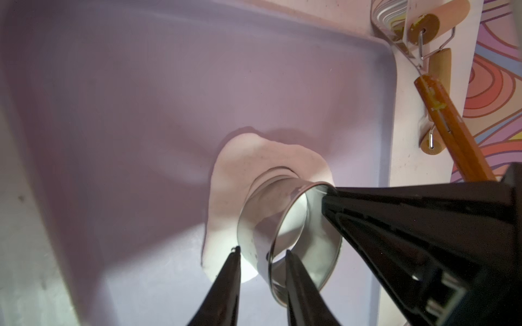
planar TCP move to the wooden roller seen at column 423, row 25 = Right: 183 mm, up: 122 mm
vertical aim offset for the dough seen at column 254, row 161, gripper frame = Up: 31 mm
measured depth of the cup seen at column 254, row 220 = 115 mm
vertical error from the tool axis to the cup seen at column 254, row 220, wrist view = Up: 5 mm
fingertip-to-cup seen at column 254, row 220 lateral offset = Left: 4 mm
the dough seen at column 254, row 161 horizontal offset from tool tip = Left: 5 mm
